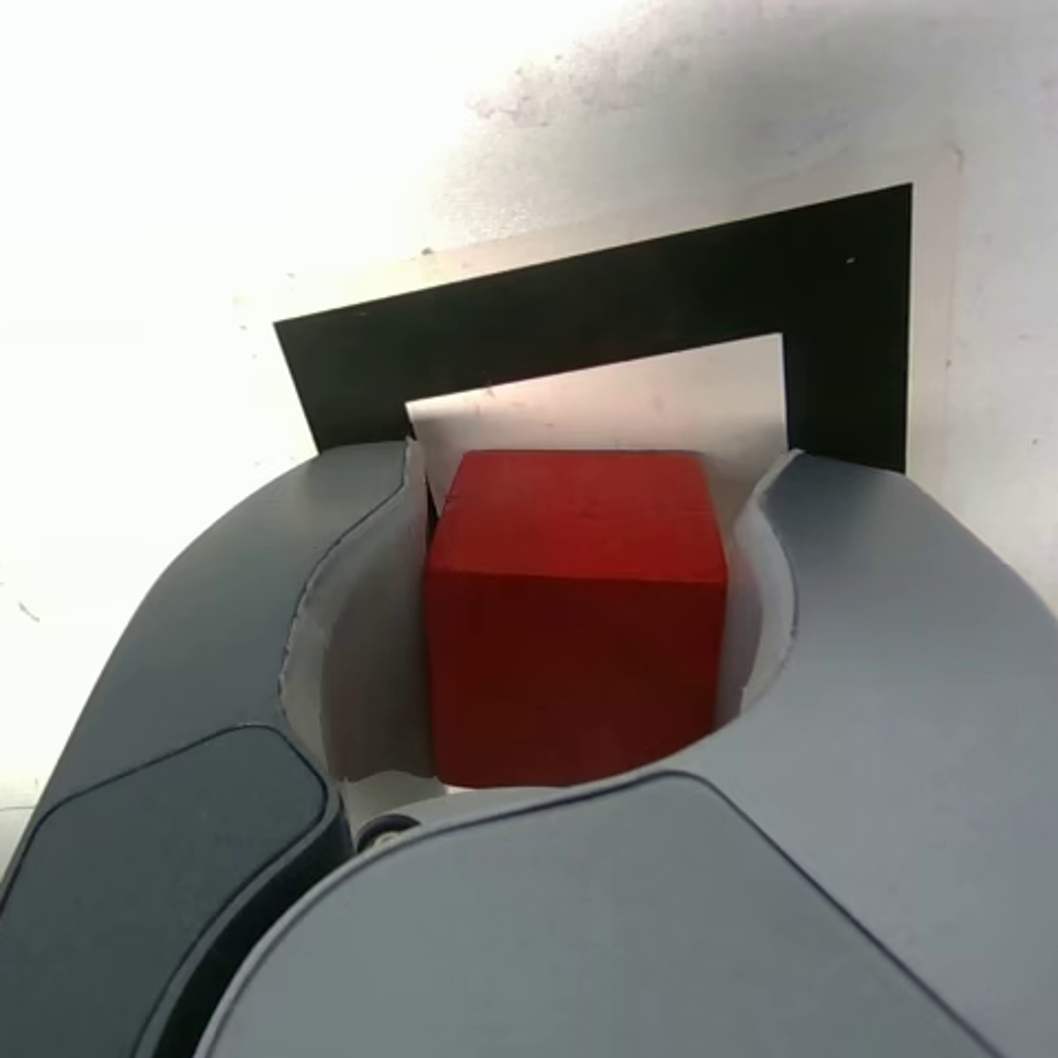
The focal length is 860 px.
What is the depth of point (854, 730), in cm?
6.6
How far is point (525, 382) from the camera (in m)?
0.143
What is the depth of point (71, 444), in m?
0.162
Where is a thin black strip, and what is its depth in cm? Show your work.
Position in the image: (816, 276)
Opposite edges: (316, 313), (907, 328)
Size in pixels = sqrt((907 - 316)^2 + (328 - 313)^2) = 591 px
Real size ≈ 9.2 cm
Distance from the camera = focal length * real size / size in pixels = 860 * 9.2 / 591 = 13.4 cm
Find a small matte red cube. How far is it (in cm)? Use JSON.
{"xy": [576, 563], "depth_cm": 11.5}
